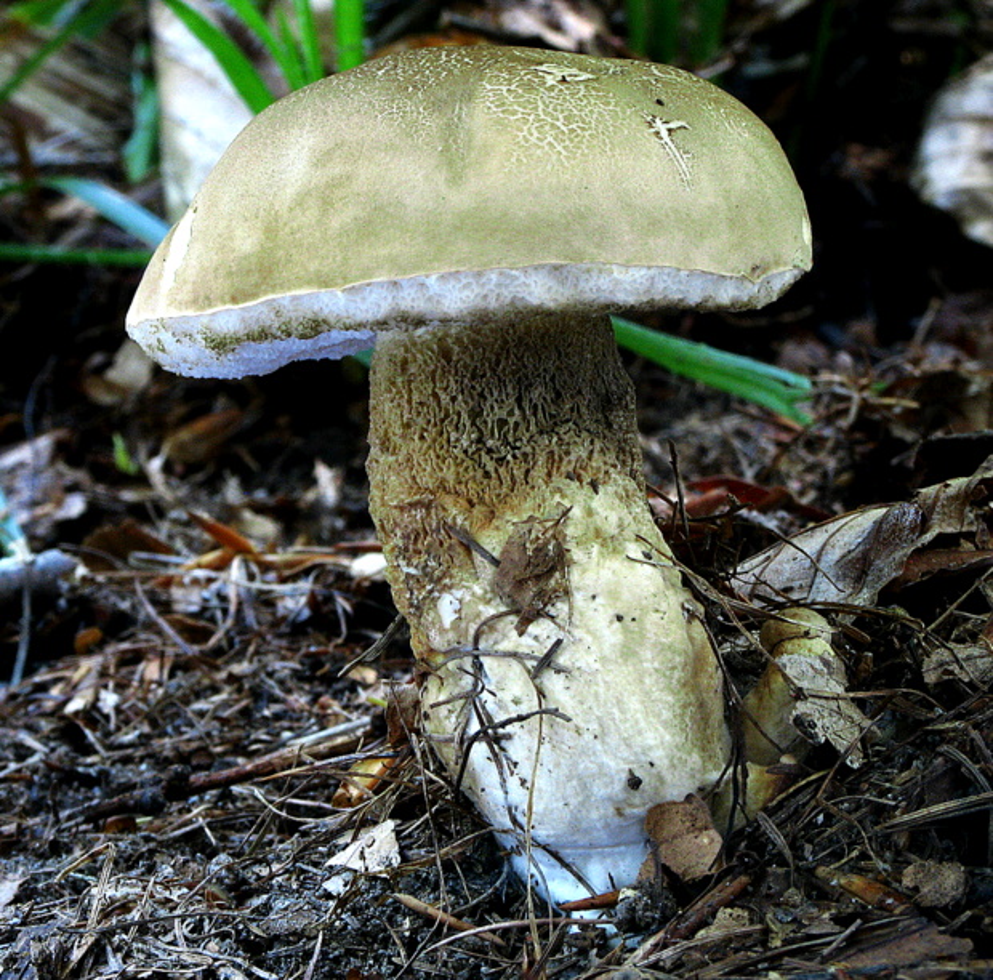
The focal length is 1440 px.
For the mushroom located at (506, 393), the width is 95 mm.
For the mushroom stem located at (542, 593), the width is 41 mm.
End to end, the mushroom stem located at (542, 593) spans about 89 mm.
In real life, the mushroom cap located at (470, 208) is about 86 mm long.
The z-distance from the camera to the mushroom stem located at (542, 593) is 217 mm.
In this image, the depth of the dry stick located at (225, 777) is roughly 260 mm.
